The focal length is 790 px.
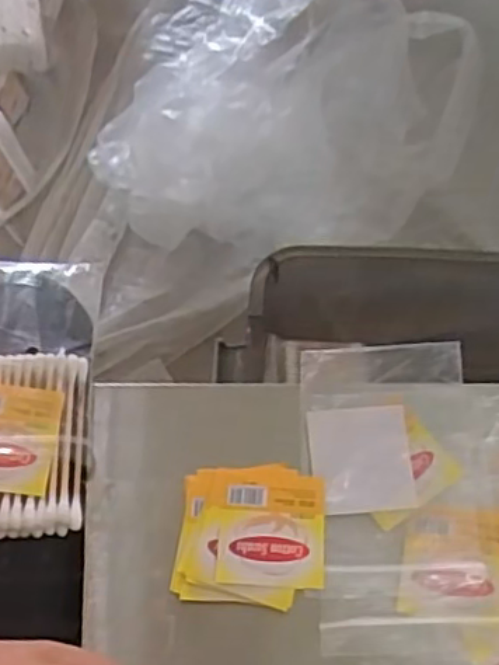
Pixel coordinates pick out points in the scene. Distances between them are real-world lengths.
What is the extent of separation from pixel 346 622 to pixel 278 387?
98 mm

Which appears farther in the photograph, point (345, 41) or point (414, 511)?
point (345, 41)

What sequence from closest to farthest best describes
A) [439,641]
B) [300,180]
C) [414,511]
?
[439,641], [414,511], [300,180]

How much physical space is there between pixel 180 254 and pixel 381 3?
0.33 meters

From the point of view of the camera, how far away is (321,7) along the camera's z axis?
0.73 m

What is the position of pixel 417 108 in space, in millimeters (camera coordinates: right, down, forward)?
(178, -236, 854)

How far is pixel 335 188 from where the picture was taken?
84.1 centimetres

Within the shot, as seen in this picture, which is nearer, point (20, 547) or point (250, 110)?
point (20, 547)

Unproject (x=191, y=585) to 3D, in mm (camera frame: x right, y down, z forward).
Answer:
(-21, 92, 283)

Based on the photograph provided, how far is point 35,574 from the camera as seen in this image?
288mm

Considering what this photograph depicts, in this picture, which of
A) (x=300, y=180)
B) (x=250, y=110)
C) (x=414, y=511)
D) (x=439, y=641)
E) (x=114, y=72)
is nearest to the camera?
(x=439, y=641)

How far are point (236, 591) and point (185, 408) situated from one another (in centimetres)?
7.7

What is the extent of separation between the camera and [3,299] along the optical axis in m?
0.34

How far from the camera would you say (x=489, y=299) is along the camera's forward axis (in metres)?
0.72

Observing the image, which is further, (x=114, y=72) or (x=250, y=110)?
(x=114, y=72)

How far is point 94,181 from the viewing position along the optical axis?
2.966ft

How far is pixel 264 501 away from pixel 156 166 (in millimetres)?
569

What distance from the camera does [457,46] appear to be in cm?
93.6

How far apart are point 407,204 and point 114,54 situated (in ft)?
1.42

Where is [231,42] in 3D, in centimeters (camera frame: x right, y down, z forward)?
(-1.5, -25.9, 73.5)

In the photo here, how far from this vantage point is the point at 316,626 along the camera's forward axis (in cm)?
27.9

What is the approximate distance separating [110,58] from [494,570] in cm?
91.6

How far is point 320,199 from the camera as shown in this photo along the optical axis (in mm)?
837
